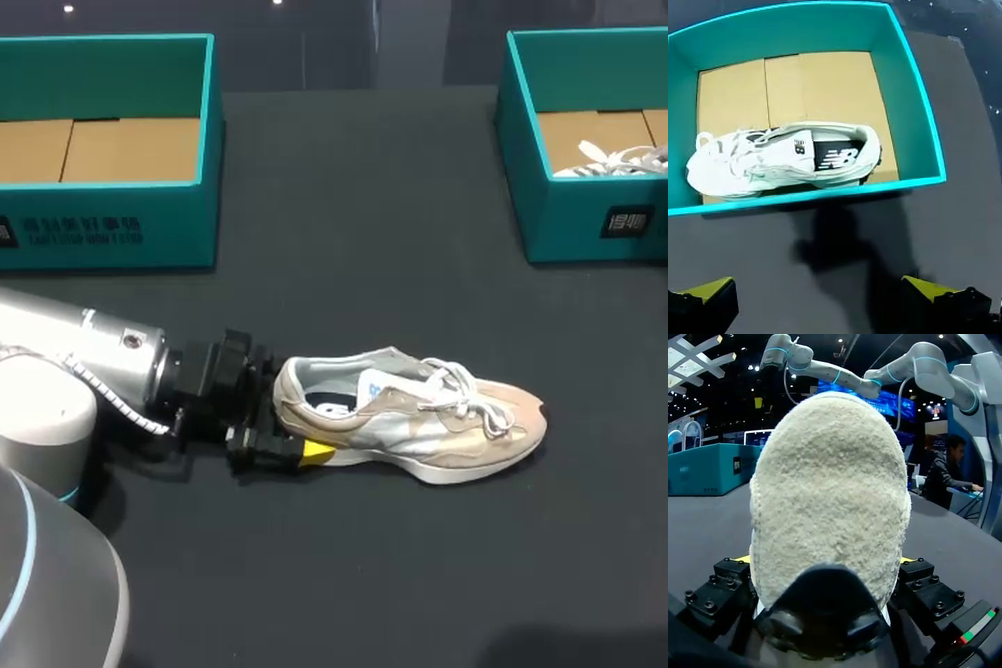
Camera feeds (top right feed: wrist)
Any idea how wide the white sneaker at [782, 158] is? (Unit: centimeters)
7.8 centimeters

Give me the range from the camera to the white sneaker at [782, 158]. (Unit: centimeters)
27.5 centimeters

